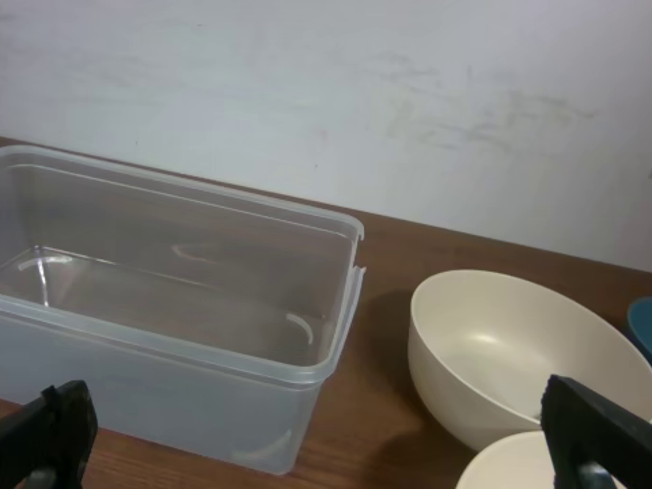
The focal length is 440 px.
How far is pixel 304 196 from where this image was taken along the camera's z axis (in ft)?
2.12

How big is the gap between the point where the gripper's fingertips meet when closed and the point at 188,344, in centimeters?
13.7

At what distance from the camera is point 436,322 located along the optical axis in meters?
0.38

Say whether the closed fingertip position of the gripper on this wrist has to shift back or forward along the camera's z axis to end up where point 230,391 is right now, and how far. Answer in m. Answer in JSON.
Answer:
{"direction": "forward", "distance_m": 0.127}

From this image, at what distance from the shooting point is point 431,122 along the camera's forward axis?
579 mm

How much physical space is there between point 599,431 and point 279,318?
32.5 centimetres

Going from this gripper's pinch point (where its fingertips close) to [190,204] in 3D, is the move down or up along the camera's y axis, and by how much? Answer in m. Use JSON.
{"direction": "up", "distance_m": 0.068}

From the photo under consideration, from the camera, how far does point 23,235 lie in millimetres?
394

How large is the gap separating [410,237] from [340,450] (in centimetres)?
35.0

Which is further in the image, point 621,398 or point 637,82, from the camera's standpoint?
point 637,82

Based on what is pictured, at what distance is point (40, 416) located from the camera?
75 mm

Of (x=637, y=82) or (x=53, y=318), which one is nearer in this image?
(x=53, y=318)

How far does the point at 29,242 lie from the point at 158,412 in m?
0.26

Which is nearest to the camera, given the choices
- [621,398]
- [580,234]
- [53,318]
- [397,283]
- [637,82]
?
[53,318]

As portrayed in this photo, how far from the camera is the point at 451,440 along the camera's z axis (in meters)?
0.31

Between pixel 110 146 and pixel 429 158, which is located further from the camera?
pixel 110 146

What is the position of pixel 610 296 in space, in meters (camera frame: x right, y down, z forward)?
(0.341, 0.063, 0.540)

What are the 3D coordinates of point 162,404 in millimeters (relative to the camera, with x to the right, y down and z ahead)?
(-90, 88, 239)

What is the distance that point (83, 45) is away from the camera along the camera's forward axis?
584 millimetres

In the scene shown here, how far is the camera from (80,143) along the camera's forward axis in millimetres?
649

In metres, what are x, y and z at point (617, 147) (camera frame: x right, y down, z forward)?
(0.364, -0.122, 0.562)

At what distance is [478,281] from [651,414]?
0.15 m

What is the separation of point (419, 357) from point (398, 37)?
1.328ft

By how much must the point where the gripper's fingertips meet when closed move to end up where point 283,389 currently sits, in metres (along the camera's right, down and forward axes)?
(-0.016, 0.035, 0.117)

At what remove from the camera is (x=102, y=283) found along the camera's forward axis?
0.38 meters

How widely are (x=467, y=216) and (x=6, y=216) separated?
0.55 metres

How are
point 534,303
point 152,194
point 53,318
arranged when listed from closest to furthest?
point 53,318
point 152,194
point 534,303
